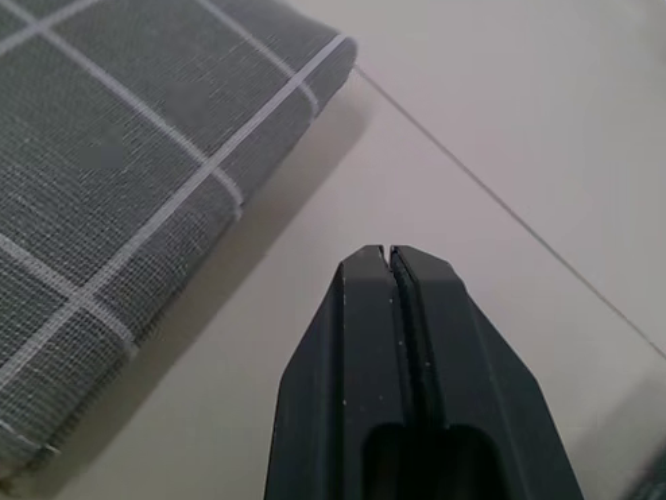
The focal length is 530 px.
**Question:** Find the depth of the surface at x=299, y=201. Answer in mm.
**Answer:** 153 mm

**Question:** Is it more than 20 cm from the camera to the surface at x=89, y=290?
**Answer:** no

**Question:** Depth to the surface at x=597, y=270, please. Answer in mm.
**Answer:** 191 mm

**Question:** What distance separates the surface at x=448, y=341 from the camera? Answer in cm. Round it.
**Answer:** 7 cm

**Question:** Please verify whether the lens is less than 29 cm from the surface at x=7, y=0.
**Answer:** yes

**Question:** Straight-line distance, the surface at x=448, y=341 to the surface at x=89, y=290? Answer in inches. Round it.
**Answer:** 3 in

